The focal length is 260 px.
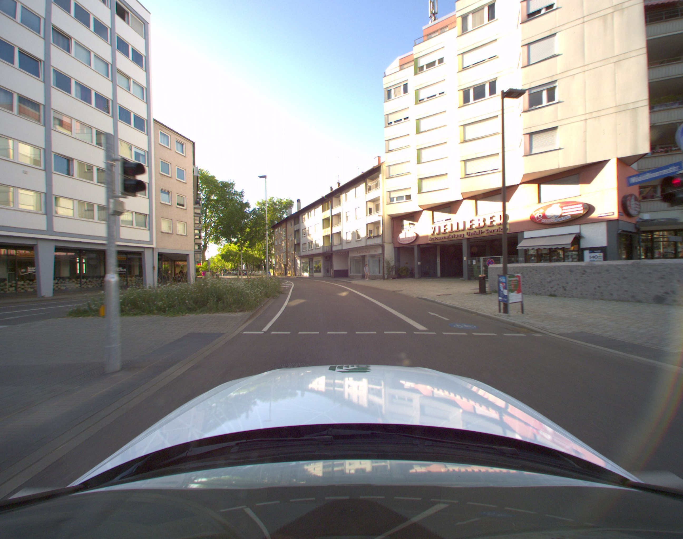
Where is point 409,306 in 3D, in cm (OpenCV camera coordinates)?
(277, 167, 1120)

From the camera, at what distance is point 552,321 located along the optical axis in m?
7.38

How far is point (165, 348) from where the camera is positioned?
5749mm

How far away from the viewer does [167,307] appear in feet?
29.2

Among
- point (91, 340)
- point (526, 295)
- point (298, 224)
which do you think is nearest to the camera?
point (91, 340)

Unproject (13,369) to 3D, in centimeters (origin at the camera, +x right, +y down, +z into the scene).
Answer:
(-626, 188, 480)

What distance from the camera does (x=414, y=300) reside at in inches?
526

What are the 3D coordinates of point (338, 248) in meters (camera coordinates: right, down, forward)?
(-1.16, -2.89, 38.10)

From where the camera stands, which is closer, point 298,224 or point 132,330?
point 132,330

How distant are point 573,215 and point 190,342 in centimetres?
2037

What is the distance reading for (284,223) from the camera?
192 ft

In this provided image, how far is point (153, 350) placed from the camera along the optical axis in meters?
5.57

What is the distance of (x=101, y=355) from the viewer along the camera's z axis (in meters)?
5.37

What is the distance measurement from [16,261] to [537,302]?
37482 mm

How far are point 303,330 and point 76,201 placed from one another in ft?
71.6

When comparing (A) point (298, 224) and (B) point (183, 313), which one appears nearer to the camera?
(B) point (183, 313)

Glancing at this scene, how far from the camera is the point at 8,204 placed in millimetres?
14920

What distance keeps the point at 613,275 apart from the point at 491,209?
11.9 meters

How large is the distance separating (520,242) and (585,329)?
44.7ft

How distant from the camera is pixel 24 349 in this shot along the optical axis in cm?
591

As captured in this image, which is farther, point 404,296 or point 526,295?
point 404,296

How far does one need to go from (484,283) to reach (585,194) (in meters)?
9.33

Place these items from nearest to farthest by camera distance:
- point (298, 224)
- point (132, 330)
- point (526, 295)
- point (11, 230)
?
point (132, 330) → point (526, 295) → point (11, 230) → point (298, 224)
